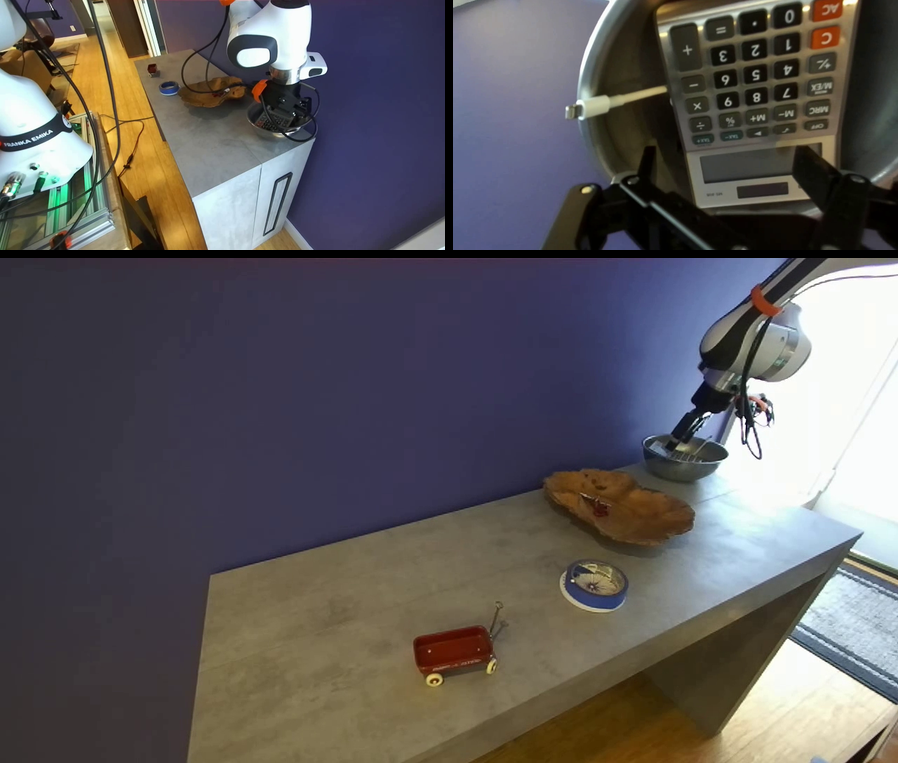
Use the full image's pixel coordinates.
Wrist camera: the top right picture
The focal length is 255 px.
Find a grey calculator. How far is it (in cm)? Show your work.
Location: (755, 80)
Edges: (672, 103), (843, 103)
Apparent span = 843 - 672 = 171 px
Real span ~ 10.3 cm
Depth = focal length * real span / apparent span = 255 * 10.3 / 171 = 15.4 cm
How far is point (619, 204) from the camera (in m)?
0.11
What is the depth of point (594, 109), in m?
0.14
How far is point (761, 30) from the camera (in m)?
0.13
